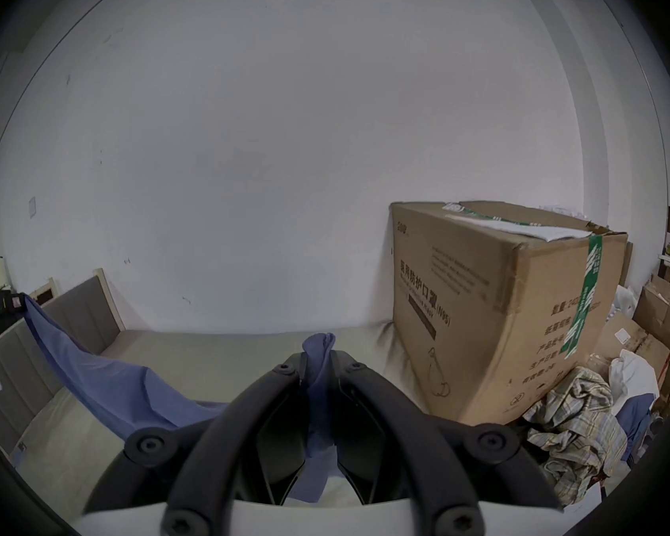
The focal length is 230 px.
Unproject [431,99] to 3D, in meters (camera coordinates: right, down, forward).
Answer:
(0.385, -0.642, 0.659)

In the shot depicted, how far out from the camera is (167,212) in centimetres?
73.7

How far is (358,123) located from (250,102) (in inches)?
15.95

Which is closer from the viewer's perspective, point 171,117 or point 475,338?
point 475,338

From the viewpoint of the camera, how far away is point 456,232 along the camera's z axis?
34.2cm

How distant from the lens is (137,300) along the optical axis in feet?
2.83

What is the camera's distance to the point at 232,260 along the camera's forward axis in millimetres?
828

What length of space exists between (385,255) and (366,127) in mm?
486

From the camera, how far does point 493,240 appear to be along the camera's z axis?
249 mm

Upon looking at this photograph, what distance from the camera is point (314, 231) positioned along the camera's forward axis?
0.81 m

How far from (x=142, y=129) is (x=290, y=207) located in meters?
0.78

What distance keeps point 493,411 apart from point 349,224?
2.406ft

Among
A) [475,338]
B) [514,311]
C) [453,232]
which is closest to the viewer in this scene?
[514,311]

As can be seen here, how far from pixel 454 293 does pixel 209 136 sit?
2.987ft

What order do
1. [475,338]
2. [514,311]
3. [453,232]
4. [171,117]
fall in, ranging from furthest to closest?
[171,117] > [453,232] > [475,338] > [514,311]

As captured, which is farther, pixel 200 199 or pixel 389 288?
pixel 389 288

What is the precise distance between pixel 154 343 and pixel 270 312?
63.3 cm

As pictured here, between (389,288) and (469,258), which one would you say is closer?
(469,258)

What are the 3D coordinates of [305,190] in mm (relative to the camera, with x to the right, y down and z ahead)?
(-102, -274, 761)

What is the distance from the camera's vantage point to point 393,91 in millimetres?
647

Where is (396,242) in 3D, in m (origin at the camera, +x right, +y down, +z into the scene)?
(0.195, -0.081, 0.698)

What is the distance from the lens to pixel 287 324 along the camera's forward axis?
3.077ft

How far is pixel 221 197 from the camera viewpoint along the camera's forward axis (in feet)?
2.44
